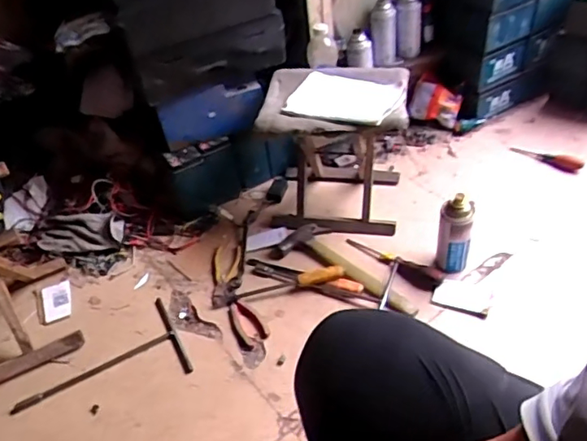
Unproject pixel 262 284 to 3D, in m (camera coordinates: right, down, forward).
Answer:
(-0.066, 0.134, 1.184)

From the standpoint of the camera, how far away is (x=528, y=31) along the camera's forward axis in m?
1.606

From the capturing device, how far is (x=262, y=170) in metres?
1.415

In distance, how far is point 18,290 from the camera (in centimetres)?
120.5

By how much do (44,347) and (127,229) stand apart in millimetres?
329

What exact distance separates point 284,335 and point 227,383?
141 mm

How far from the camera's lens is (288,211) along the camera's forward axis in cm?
135.7

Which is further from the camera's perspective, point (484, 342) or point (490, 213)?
point (490, 213)

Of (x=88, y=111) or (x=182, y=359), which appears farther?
(x=88, y=111)

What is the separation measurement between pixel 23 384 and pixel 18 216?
467 mm

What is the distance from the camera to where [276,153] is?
143.1cm

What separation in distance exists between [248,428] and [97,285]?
1.623ft

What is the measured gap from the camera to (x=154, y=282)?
47.90 inches

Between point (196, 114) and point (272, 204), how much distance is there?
0.977ft

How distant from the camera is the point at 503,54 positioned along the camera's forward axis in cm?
160.7

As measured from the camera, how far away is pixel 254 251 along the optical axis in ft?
4.157

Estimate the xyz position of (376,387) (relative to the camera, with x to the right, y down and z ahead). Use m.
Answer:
(0.068, 0.137, 0.462)

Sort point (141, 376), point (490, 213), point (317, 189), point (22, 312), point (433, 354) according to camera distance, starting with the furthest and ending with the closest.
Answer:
point (317, 189), point (490, 213), point (22, 312), point (141, 376), point (433, 354)

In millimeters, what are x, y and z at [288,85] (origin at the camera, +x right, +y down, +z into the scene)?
(-12, -302, 1258)

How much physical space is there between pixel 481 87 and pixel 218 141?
81.8 centimetres

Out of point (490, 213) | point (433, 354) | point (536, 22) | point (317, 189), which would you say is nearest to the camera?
point (433, 354)

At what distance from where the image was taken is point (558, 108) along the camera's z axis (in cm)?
174.0

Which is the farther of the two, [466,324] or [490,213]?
[490,213]
